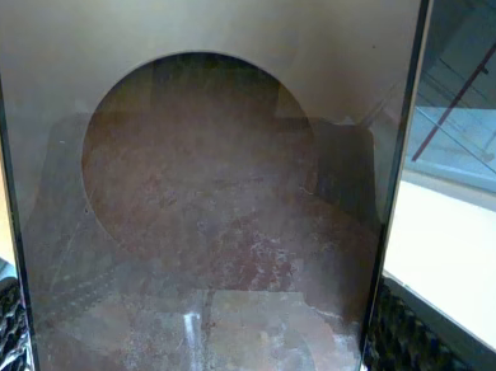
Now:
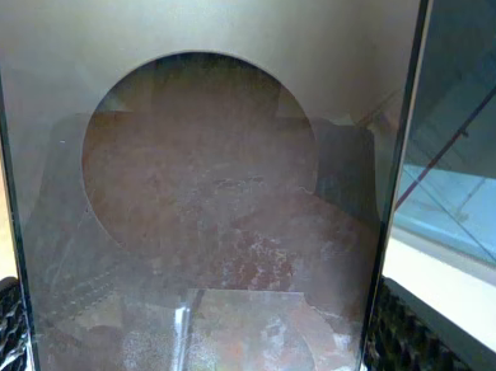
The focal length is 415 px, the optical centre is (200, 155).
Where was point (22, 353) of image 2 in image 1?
moved
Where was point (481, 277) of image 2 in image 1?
out of view
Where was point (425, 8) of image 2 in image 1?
on the gripper
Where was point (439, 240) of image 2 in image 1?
[464, 183]
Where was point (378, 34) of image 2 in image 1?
moved
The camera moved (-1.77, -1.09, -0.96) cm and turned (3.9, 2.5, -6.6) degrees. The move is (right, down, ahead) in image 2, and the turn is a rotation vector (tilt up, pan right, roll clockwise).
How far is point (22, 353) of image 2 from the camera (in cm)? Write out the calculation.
Same point in image 1: it moved, so can't triangulate
Depth ~ 9.6 cm
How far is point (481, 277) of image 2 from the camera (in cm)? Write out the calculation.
Same point in image 1: out of view, so can't triangulate
Depth ~ 143.5 cm
